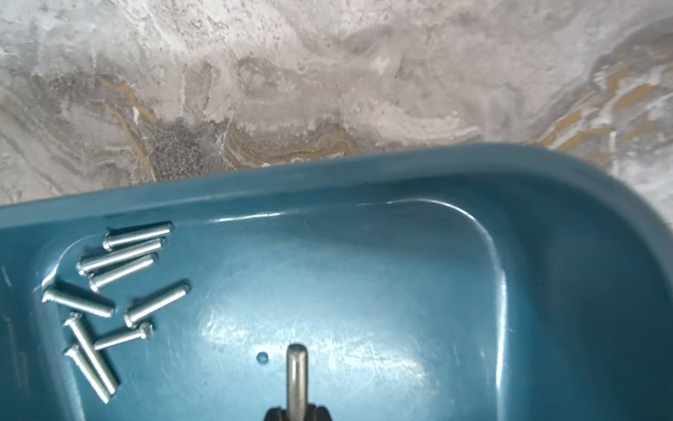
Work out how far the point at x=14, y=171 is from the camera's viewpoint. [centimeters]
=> 15.2
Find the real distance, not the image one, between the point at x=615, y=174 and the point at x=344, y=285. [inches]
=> 4.4
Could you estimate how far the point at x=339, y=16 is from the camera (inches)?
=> 5.4
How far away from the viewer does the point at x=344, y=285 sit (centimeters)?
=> 15.1
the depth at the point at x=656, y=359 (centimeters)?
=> 9.2
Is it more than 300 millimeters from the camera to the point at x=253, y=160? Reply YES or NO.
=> NO.
